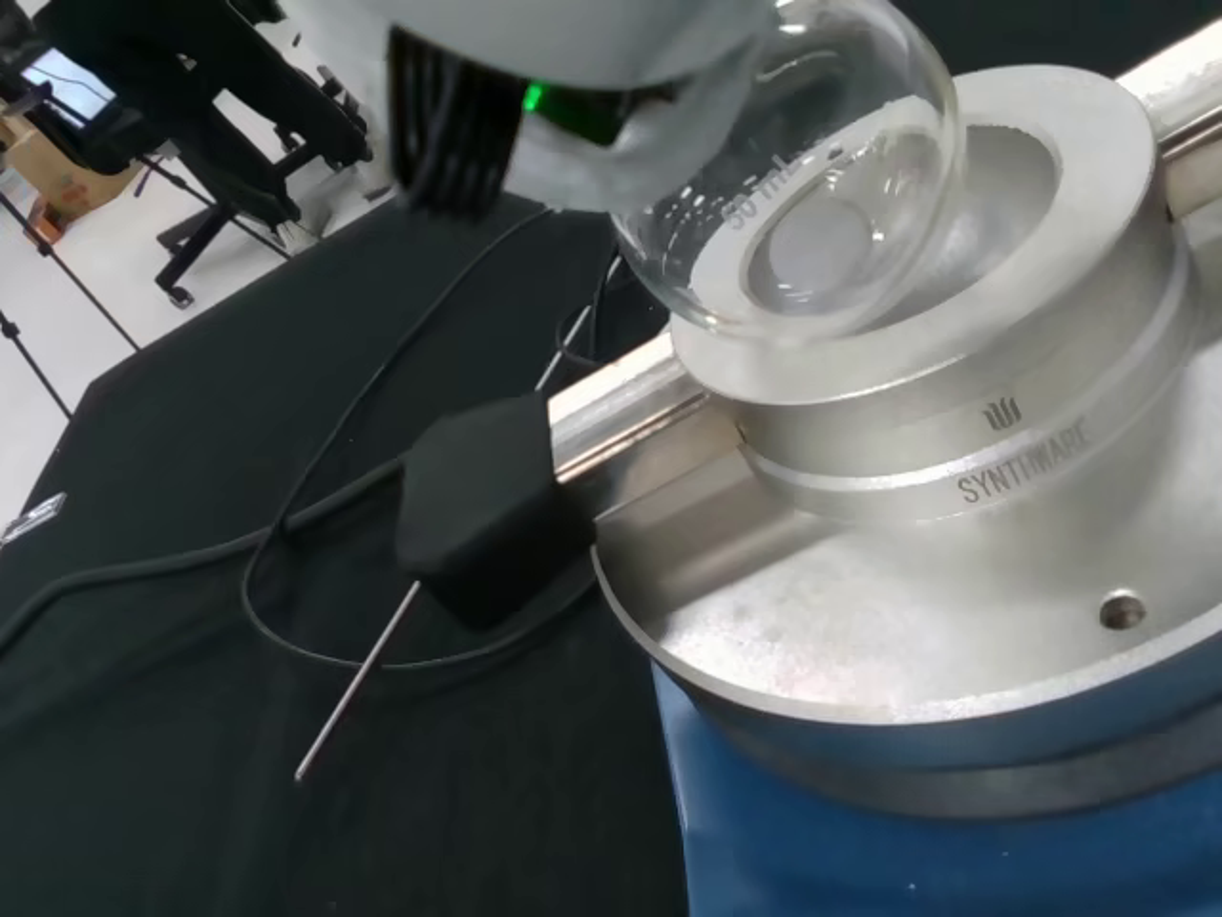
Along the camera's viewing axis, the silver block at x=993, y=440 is 16.3 centimetres out.
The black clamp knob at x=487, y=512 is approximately 3.1 centimetres in width.
